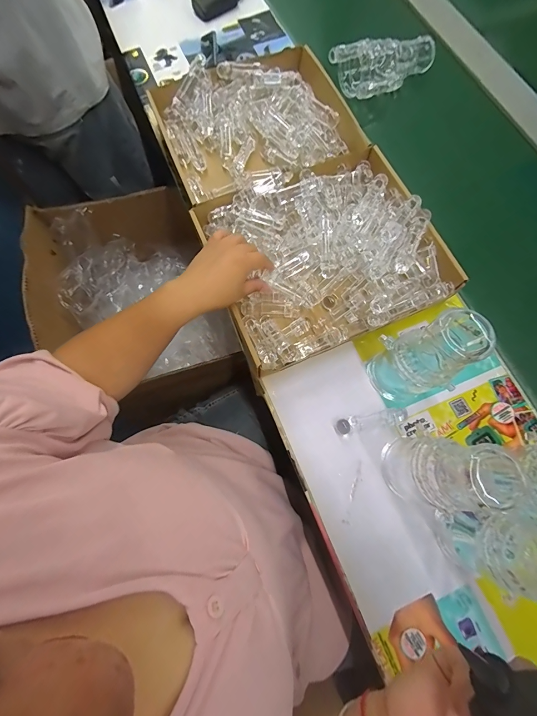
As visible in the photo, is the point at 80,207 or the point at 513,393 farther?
the point at 80,207

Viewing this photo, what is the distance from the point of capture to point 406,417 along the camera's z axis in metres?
0.43

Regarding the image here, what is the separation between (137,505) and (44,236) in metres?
0.70

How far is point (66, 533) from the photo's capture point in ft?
0.68

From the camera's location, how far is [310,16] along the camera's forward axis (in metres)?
1.04

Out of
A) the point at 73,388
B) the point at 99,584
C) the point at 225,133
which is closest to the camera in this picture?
the point at 99,584

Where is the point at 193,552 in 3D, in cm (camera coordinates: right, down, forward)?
(-6.2, 16.2, 26.1)

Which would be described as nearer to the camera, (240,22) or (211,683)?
(211,683)

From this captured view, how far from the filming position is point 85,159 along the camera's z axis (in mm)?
740

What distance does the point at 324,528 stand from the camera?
15.44 inches

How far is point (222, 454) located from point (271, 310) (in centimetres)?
23.2

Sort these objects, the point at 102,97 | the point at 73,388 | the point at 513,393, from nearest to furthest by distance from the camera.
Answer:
the point at 73,388, the point at 513,393, the point at 102,97

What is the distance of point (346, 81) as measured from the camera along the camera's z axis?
0.62 meters

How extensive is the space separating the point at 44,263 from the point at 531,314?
4.014ft

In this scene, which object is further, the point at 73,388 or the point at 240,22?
the point at 240,22

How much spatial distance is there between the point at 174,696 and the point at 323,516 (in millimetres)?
242

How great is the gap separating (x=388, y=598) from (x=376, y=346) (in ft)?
1.04

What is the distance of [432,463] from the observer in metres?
0.30

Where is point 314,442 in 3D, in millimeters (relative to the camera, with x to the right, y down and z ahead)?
(64, 117, 432)

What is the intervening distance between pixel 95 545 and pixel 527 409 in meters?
0.52

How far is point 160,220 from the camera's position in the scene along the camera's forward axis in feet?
2.50

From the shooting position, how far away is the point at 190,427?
20.84 inches

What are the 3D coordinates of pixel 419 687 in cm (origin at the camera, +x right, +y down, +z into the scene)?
(11.3, 24.7, 23.4)
